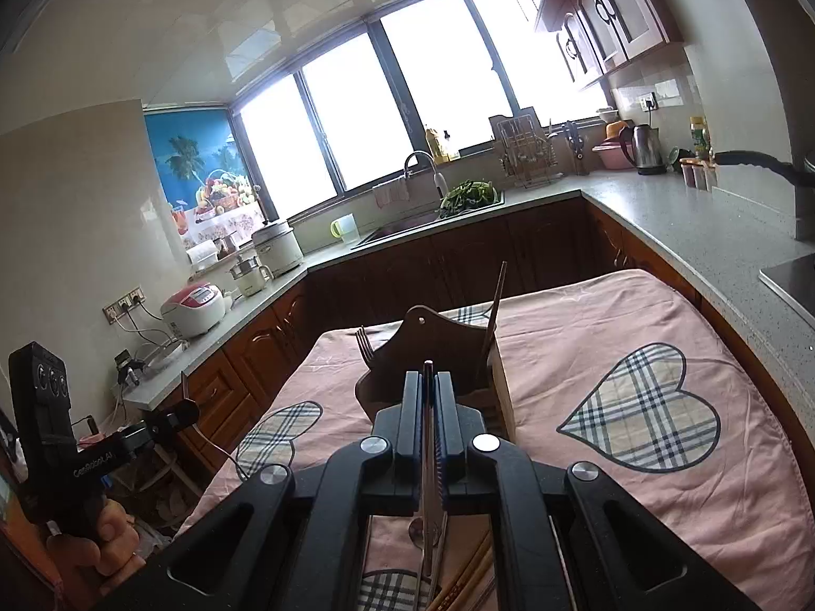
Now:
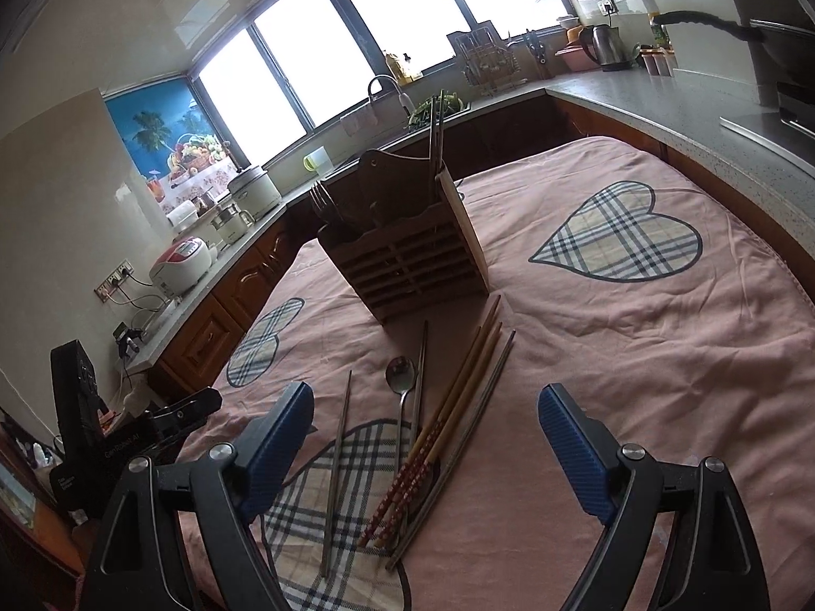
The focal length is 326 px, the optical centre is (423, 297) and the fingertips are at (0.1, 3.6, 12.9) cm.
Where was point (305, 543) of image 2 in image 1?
out of view
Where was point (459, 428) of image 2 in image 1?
[474, 593]
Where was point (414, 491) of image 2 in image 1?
out of view
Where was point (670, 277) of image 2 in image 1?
[684, 471]
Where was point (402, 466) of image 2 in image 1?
out of view
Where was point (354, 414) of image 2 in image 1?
[375, 558]
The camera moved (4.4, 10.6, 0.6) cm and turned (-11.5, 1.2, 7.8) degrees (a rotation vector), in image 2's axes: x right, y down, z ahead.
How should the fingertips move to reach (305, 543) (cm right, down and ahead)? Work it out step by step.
In image 1: out of view, so can't triangulate
Depth ≈ 19.9 cm
Right of the camera ≈ -9.8 cm
Down from the camera ≈ 20.6 cm
From the fingertips = (right, down, depth) - fingertips = (-9.8, 20.6, 19.9) - (0.1, 3.6, 12.9) = (-9.9, 17.0, 7.0) cm
Is that point where the fingertips would close? no
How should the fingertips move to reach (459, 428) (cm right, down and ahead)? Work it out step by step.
In image 1: (474, 593)
Lens distortion: too large to triangulate
Depth ≈ 23.5 cm
Right of the camera ≈ 2.7 cm
Down from the camera ≈ 10.1 cm
From the fingertips = (right, down, depth) - fingertips = (2.7, 10.1, 23.5) - (0.1, 3.6, 12.9) = (2.6, 6.5, 10.6) cm
Is that point where the fingertips would close? no
